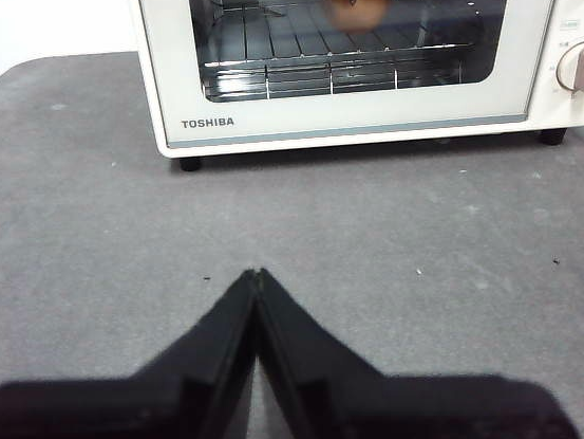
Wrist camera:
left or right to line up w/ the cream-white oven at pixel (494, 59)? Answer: Right
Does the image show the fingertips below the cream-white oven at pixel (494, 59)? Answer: Yes
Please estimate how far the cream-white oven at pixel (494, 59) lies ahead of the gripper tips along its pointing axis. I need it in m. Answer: Approx. 0.271 m
